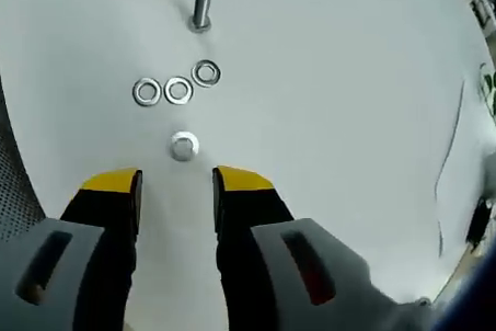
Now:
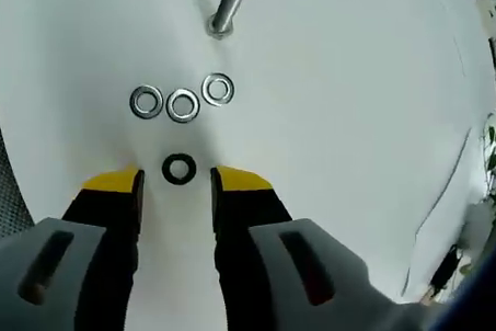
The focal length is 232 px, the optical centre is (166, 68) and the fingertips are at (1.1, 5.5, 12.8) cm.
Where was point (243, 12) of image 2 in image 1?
[218, 7]
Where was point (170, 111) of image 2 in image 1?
[168, 96]
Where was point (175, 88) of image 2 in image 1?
[169, 77]
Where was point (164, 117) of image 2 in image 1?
[164, 102]
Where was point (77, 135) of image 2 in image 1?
[85, 130]
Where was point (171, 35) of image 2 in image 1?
[159, 35]
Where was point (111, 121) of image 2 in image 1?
[114, 112]
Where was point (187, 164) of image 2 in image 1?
[189, 141]
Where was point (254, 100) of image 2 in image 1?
[240, 78]
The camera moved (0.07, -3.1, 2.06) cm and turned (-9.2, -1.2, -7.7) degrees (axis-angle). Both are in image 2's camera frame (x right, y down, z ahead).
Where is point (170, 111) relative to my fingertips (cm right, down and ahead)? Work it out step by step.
Match in image 1: (168, 96)
Lens distortion: small
Corrected for the turn = (168, 96) rotated by (9.2, 1.2, 7.7) degrees = (172, 59)
Disparity in y = 59 − 111 = -52 px
Pixels from centre = 59 − 68 = -9 px
Depth = (focal length × move down − pixels from centre × move ahead) ÷ disparity = (232 × (-3.1) − (-9) × 2.06) ÷ (-52) = (-719.2 − (-18.54)) ÷ (-52) = -700.66 ÷ (-52) = 13.5 cm
Right of the camera = (x − centre x) × depth ÷ focal length = (170 − 166) × 13.5 ÷ 232 = 0.2 cm
Down from the camera = (y − centre y) × depth ÷ focal length = (111 − 68) × 13.5 ÷ 232 = 2.5 cm
From the fingertips = (right, down, depth) − fingertips = (0.2, 2.5, 13.5) − (1.1, 5.5, 12.8) = (-0.9, -3.0, 0.7) cm
Is that point where the fingertips would close? no
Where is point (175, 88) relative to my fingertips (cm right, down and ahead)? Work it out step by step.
Match in image 1: (169, 77)
Lens distortion: small
Corrected for the turn = (169, 77) rotated by (9.2, 1.2, 7.7) degrees = (175, 40)
Disparity in y = 40 − 88 = -48 px
Pixels from centre = 40 − 68 = -28 px
Depth = (focal length × move down − pixels from centre × move ahead) ÷ disparity = (232 × (-3.1) − (-28) × 2.06) ÷ (-48) = (-719.2 − (-57.68)) ÷ (-48) = -661.52 ÷ (-48) = 13.8 cm
Right of the camera = (x − centre x) × depth ÷ focal length = (175 − 166) × 13.8 ÷ 232 = 0.5 cm
Down from the camera = (y − centre y) × depth ÷ focal length = (88 − 68) × 13.8 ÷ 232 = 1.2 cm
From the fingertips = (right, down, depth) − fingertips = (0.5, 1.2, 13.8) − (1.1, 5.5, 12.8) = (-0.6, -4.3, 1.0) cm
Is that point where the fingertips would close? no
